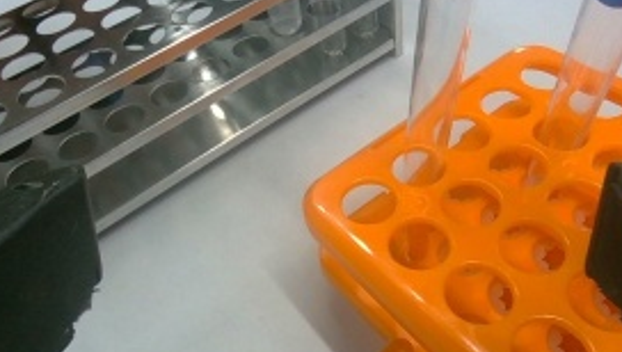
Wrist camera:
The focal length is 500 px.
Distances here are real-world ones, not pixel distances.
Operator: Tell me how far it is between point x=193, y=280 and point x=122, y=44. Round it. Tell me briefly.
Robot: Roughly 10 cm.
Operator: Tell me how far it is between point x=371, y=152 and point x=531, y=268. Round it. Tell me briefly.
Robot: Roughly 6 cm.
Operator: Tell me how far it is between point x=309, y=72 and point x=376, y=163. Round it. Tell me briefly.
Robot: Roughly 11 cm.
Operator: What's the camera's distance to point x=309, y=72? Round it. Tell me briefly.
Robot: 27 cm from the camera.
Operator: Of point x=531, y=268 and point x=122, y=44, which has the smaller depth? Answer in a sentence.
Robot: Point x=531, y=268 is closer.
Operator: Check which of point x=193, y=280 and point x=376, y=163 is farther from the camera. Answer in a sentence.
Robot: My answer is point x=193, y=280.
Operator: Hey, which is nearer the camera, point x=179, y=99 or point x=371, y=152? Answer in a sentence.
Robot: I'd say point x=371, y=152.
